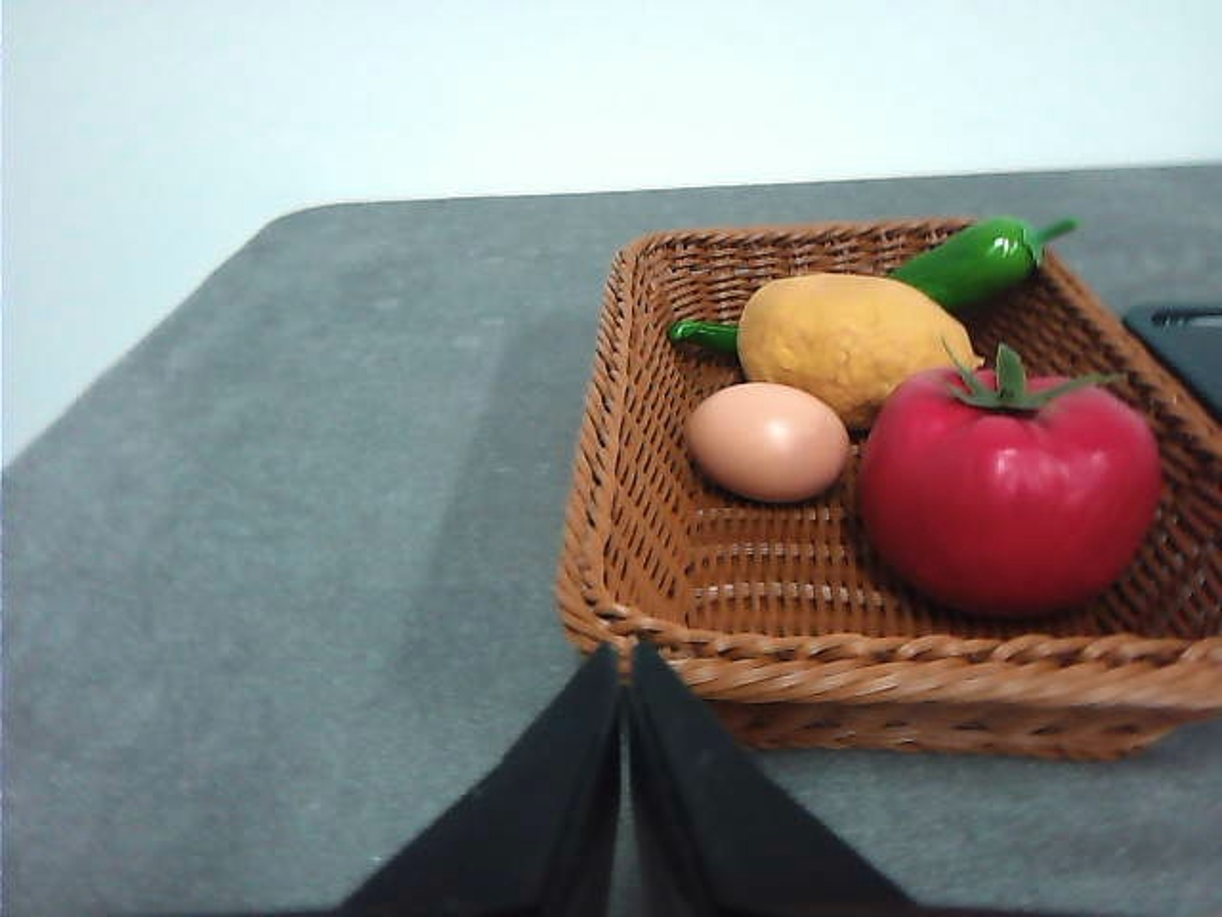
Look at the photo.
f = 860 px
Question: the egg at column 766, row 438 broader than 10 cm
Answer: no

Question: Please identify which of the egg at column 766, row 438 and the tomato at column 1009, row 488 is nearest the camera. Tell me briefly.
Answer: Going with the tomato.

Question: At what distance from the camera does the basket at column 650, row 575 appear in cm? Tell me briefly.
Answer: It's roughly 26.8 cm from the lens.

